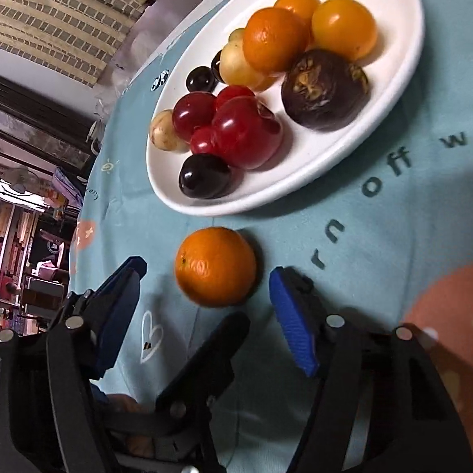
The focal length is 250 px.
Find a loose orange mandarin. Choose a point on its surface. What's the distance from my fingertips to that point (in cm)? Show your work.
Where the fingertips would meet: pixel (207, 277), depth ≈ 12.9 cm
Loose orange mandarin: pixel (216, 265), depth ≈ 11.8 cm
Ahead = object depth - fingertip depth = 11.8 - 12.9 = -1.1 cm
Right of the fingertips ≈ 0.4 cm
Down from the fingertips ≈ -0.9 cm
Distance = sqrt(ahead^2 + right^2 + down^2) = sqrt((-1.1)^2 + 0.4^2 + (-0.9)^2) = 1.5 cm
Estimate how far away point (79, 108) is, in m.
1.448
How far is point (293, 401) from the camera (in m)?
0.084
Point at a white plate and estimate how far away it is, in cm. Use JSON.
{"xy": [304, 152], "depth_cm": 12.2}
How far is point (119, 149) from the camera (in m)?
0.449
